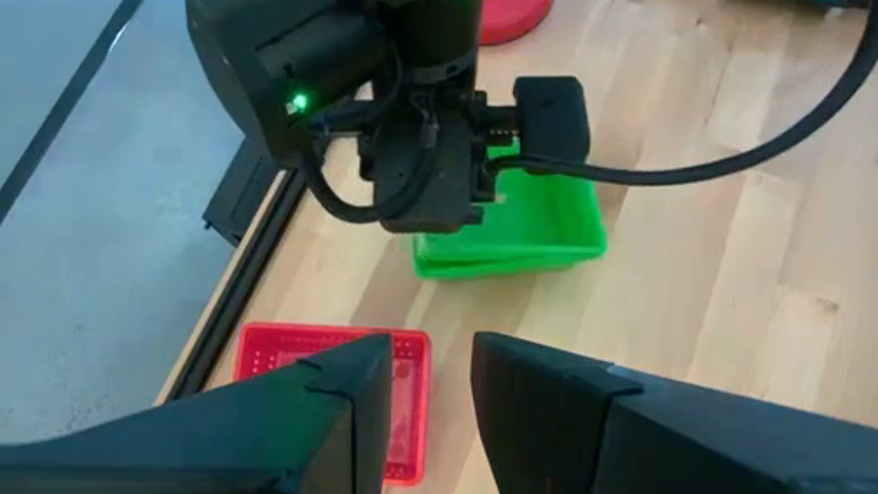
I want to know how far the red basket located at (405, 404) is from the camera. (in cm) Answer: Measured from the camera, the red basket located at (405, 404) is 49 cm away.
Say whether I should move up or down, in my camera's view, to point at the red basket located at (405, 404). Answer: In this camera frame, the fingers aim at the red basket located at (405, 404) once they move down.
